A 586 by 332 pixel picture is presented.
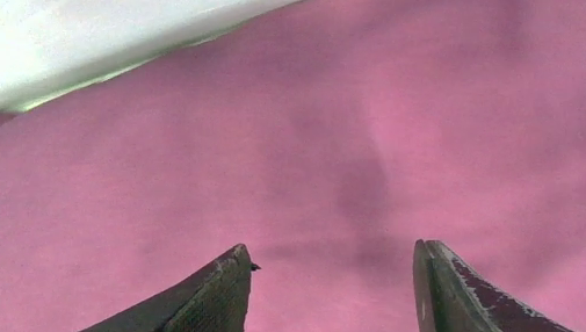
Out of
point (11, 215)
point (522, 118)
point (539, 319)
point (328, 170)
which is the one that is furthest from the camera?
point (11, 215)

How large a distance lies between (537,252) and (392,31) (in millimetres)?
98

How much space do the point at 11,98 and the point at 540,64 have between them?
8.48 inches

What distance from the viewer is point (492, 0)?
0.528 feet

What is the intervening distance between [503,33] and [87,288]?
0.203 m

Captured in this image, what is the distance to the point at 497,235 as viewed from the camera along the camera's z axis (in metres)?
0.178

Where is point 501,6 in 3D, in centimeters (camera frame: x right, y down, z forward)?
(7.1, -5.4, 16.0)

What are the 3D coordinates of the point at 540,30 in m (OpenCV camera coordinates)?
(0.084, -0.046, 0.158)

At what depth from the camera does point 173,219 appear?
214mm

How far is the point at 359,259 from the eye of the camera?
19.6 centimetres

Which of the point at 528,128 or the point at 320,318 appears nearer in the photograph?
the point at 528,128

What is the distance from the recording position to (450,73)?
0.170m

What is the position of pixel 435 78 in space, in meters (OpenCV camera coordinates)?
(0.051, -0.031, 0.172)

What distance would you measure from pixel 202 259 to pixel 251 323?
1.34 inches

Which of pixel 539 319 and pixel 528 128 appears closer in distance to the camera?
pixel 539 319

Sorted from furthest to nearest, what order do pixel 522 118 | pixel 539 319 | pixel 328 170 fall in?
1. pixel 328 170
2. pixel 522 118
3. pixel 539 319

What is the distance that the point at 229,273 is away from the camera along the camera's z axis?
125 mm

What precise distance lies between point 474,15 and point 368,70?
41mm

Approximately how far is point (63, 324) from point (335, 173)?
0.148 m

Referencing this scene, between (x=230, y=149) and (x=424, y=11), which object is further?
(x=230, y=149)

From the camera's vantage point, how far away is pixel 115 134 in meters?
0.213

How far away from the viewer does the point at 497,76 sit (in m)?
0.166

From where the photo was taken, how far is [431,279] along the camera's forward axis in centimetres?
12.2
